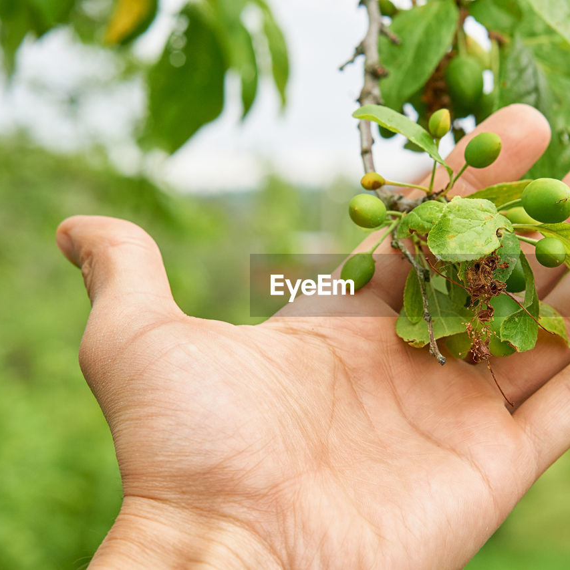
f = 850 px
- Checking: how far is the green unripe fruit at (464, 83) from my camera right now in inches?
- Approx. 9in
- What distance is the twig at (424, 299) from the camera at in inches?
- Approx. 8in
